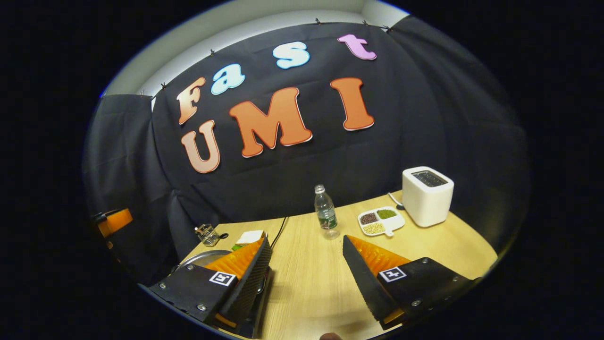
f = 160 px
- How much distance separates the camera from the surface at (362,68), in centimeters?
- It's roughly 55.3 cm from the lens.
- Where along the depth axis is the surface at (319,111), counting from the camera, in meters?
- Depth: 0.642 m.
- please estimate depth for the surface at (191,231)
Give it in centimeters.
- Roughly 80.1 cm from the viewpoint.
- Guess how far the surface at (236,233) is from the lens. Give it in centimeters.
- 65.8 cm from the camera.
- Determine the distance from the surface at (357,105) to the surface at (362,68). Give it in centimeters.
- Just about 26.0 cm.
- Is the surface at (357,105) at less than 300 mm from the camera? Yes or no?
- No
